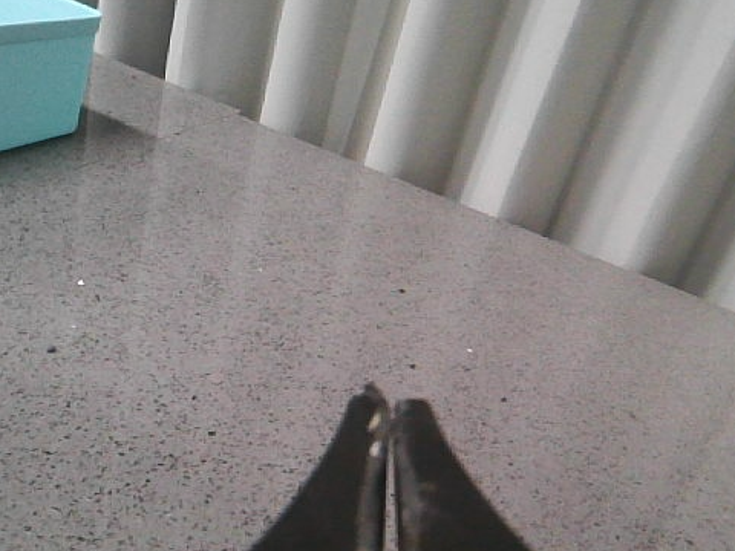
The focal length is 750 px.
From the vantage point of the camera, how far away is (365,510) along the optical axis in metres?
0.082

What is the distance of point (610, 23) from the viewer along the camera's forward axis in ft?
2.070

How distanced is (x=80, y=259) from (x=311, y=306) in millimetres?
147

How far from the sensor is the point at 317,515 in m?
0.081

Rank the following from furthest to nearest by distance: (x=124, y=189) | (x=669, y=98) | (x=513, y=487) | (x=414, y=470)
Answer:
1. (x=669, y=98)
2. (x=124, y=189)
3. (x=513, y=487)
4. (x=414, y=470)

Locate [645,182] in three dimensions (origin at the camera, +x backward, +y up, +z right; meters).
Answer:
(-0.662, 0.083, 0.249)

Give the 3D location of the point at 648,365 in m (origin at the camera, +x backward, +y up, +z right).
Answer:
(-0.544, -0.065, 0.205)

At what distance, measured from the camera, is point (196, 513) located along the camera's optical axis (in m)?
0.333

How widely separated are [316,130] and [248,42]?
114 mm

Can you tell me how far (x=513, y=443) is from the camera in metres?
0.427

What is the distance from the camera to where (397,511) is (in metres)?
0.089

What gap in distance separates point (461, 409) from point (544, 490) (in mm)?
67

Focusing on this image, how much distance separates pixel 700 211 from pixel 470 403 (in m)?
0.347

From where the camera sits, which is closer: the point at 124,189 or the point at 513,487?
the point at 513,487

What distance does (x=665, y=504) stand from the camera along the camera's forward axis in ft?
1.359

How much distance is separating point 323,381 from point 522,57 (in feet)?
1.241

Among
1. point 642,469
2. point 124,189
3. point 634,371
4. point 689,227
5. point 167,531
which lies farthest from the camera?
point 689,227

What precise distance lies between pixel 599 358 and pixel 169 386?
0.300 meters

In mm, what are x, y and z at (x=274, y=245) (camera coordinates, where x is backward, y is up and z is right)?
(-557, 22, -69)

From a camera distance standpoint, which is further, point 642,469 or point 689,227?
point 689,227

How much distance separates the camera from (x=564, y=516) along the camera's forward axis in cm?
38.7

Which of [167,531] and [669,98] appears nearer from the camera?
[167,531]

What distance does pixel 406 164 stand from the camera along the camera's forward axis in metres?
0.735
